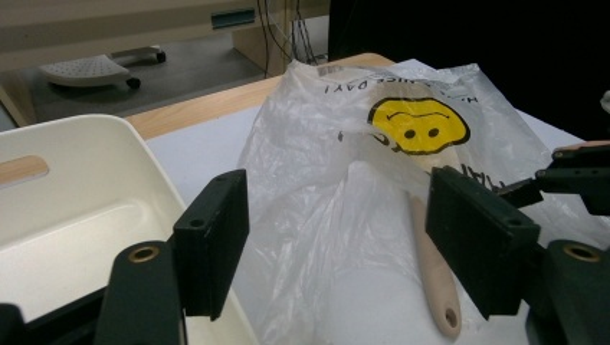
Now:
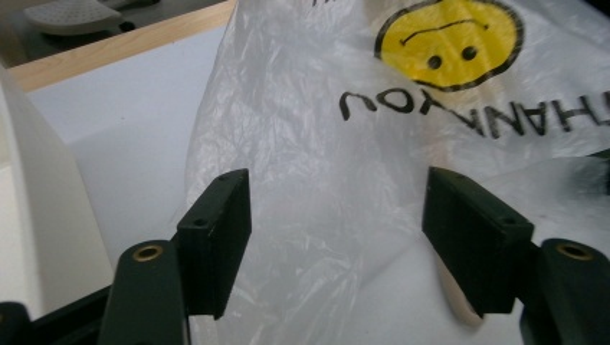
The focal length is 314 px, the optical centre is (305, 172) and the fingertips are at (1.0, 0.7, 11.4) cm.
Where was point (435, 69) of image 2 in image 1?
[410, 138]
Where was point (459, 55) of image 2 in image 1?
[427, 132]
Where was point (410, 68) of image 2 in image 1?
[392, 134]
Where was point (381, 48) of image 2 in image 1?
[373, 118]
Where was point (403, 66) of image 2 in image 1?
[387, 132]
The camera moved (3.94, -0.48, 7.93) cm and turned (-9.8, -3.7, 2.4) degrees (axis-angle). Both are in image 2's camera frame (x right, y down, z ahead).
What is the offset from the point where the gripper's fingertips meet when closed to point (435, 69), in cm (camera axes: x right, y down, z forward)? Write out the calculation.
Same point in image 1: (410, 138)
Lens distortion: small
With the camera's turn undone = (410, 138) rotated by (9.8, 3.7, -2.4) degrees = (435, 75)
Shift in y = 75 - 69 = 6 px, too small to triangulate
Depth ≈ 26.5 cm
Right of the camera ≈ 11.1 cm
Down from the camera ≈ -8.8 cm
From the fingertips = (right, down, depth) - fingertips = (11.1, -8.8, 26.5) - (1.0, 0.7, 11.4) = (10.1, -9.5, 15.1) cm
Between the fingers? no
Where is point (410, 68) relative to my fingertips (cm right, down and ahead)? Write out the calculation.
Same point in image 1: (392, 134)
Lens distortion: small
With the camera's turn undone = (392, 134) rotated by (9.8, 3.7, -2.4) degrees = (415, 72)
Shift in x = 415 - 410 = 5 px, too small to triangulate
Depth ≈ 27.0 cm
Right of the camera ≈ 9.1 cm
Down from the camera ≈ -9.1 cm
From the fingertips = (right, down, depth) - fingertips = (9.1, -9.1, 27.0) - (1.0, 0.7, 11.4) = (8.1, -9.8, 15.6) cm
Between the fingers? no
